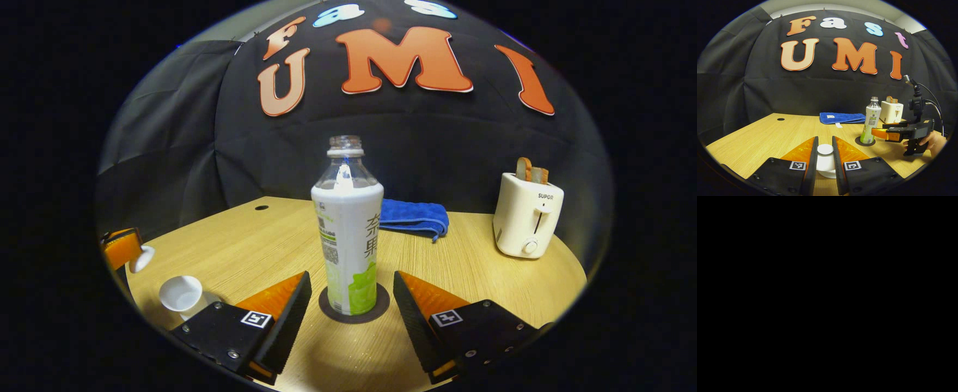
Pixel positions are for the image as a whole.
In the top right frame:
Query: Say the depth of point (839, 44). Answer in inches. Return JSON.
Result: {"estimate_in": 22.9}
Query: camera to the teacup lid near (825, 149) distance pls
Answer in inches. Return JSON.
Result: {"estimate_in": 4.0}
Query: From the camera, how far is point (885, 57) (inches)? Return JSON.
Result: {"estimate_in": 22.1}
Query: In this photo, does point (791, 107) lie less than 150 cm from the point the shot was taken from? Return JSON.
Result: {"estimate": true}
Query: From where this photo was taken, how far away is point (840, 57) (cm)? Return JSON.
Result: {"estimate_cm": 60.3}
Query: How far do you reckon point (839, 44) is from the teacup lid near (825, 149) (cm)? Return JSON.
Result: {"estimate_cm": 73.5}
